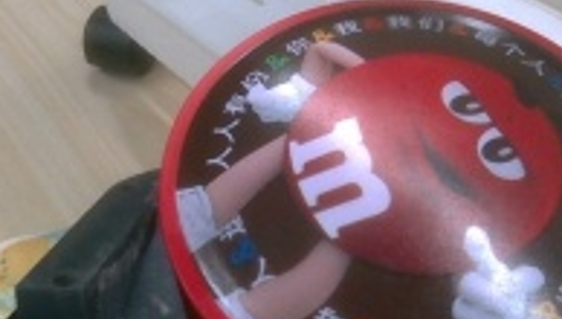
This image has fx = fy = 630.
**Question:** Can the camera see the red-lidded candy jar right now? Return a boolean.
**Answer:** True

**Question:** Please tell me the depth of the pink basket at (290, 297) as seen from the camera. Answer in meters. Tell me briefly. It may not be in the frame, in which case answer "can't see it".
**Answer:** can't see it

